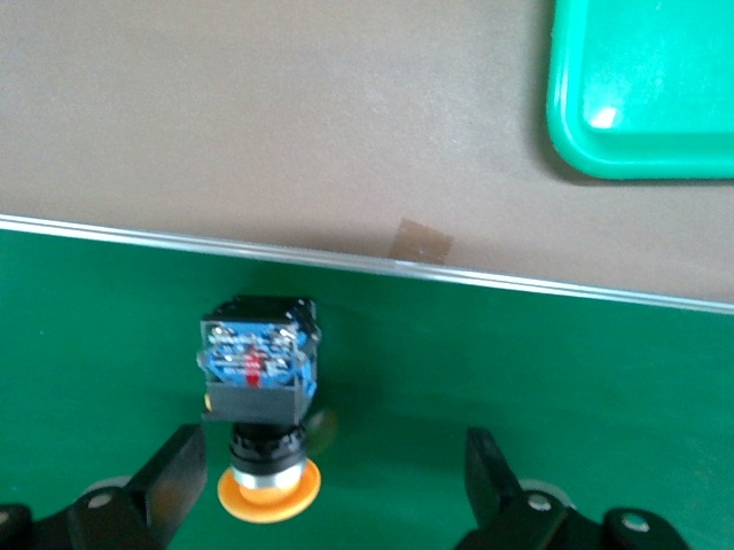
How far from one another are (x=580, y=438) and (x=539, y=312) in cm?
5.5

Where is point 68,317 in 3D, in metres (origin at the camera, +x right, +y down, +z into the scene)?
(-0.129, 0.018, 0.188)

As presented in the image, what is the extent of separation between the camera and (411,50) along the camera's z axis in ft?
0.708

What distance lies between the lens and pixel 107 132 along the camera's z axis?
0.240 meters

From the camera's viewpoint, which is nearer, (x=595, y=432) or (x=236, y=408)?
(x=236, y=408)

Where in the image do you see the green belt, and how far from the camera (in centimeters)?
(482,354), 17.2 centimeters

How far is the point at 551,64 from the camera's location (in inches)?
7.54

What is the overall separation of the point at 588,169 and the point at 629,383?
0.305ft

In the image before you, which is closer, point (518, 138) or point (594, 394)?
point (594, 394)

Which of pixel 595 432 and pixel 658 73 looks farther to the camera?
pixel 658 73

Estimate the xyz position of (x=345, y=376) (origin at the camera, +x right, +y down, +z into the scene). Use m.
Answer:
(-0.010, 0.040, 0.179)

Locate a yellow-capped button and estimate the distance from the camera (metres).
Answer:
(262, 400), 0.150 metres

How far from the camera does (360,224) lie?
0.236 m

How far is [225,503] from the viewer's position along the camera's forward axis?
0.528ft

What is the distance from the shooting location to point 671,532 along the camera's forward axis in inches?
3.69

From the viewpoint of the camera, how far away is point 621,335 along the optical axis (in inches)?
6.48

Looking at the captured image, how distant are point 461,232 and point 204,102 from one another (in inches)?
5.94

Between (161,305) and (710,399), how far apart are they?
0.218 meters

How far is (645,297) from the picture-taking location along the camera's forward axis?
168mm
